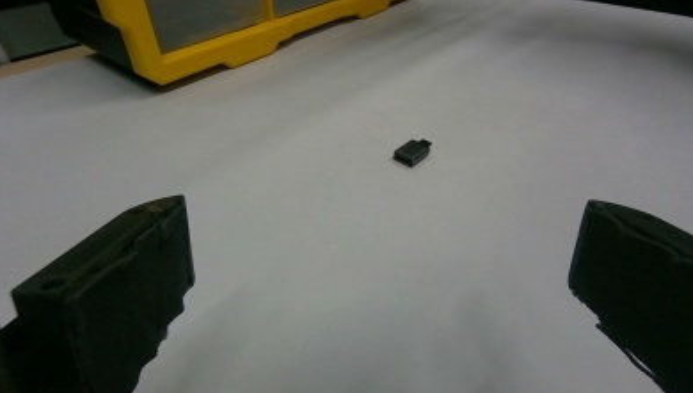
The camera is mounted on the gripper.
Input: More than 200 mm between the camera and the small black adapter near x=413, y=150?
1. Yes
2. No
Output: 1
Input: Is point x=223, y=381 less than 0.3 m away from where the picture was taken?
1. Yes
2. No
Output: 1
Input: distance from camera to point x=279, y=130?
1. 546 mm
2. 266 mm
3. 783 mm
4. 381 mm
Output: 2
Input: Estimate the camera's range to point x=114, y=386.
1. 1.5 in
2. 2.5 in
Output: 2
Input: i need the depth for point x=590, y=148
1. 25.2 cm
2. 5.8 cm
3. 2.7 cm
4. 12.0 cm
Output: 1
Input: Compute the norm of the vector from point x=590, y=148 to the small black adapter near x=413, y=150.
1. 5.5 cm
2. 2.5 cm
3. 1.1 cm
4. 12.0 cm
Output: 4
